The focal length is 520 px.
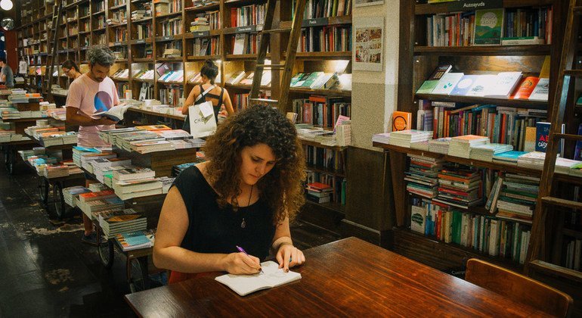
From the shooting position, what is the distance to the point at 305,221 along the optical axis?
16.7ft

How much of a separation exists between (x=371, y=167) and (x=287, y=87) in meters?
1.06

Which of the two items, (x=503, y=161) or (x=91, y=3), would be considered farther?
(x=91, y=3)

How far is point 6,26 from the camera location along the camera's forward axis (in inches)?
651

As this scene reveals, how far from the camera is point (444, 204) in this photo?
3.88 metres

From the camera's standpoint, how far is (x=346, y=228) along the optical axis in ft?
14.6

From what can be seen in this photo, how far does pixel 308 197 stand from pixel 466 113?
6.27ft

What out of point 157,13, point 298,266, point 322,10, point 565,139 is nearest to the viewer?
point 298,266

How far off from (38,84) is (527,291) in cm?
1479

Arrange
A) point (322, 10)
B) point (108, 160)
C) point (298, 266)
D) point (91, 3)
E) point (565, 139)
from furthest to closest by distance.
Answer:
point (91, 3) → point (322, 10) → point (108, 160) → point (565, 139) → point (298, 266)

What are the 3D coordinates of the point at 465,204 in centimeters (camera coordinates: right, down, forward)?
(125, 32, 370)

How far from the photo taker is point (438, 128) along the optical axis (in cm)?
394

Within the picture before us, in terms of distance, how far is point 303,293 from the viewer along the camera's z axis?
1.71m

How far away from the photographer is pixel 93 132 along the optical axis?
438 cm

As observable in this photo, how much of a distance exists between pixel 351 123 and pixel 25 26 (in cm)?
1530

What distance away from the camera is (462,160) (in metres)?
3.38

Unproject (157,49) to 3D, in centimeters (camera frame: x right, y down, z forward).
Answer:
(-207, -170, 803)

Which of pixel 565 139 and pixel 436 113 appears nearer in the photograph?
pixel 565 139

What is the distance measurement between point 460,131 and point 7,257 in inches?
145

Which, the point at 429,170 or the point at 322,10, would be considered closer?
the point at 429,170

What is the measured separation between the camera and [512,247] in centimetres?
349

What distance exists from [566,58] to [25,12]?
17.1 meters

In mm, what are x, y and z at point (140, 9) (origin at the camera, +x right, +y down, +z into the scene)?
(-2478, -2465, 8539)
